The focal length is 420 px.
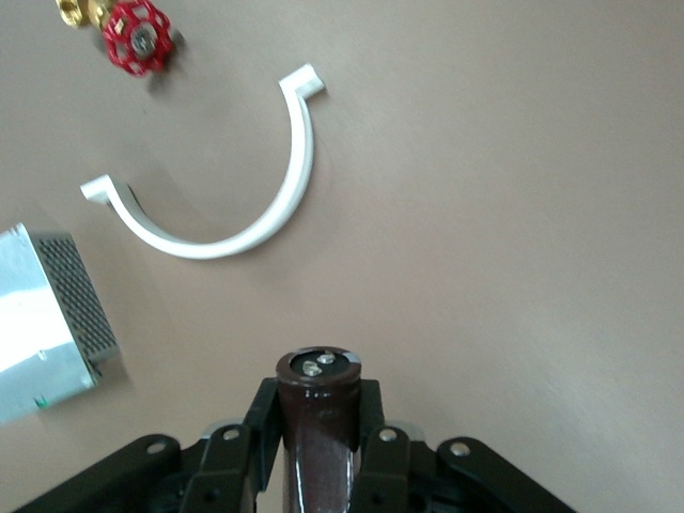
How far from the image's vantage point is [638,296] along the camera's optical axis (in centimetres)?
28.0

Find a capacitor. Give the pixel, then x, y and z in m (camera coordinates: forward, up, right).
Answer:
(316,429), at (0.140, -0.057, -0.010)

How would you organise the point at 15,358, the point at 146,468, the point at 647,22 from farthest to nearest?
the point at 15,358 → the point at 647,22 → the point at 146,468

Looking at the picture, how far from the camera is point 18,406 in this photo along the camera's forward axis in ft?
1.040

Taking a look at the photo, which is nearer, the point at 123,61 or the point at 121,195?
the point at 123,61

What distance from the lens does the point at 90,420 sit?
35.2 centimetres

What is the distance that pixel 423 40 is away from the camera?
28.9 centimetres

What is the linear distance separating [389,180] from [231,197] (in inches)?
4.78

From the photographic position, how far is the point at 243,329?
325mm

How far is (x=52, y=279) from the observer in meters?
0.311

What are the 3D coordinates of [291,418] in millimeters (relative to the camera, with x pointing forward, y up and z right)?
(142, -54, -19)

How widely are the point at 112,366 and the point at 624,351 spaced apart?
39.5 cm

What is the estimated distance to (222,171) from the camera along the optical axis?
12.52 inches

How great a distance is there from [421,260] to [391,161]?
2.92 inches

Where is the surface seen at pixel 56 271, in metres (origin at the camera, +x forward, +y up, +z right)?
(0.316, -0.008, -0.222)

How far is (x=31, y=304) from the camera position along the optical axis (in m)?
0.309

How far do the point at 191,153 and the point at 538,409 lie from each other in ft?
1.056
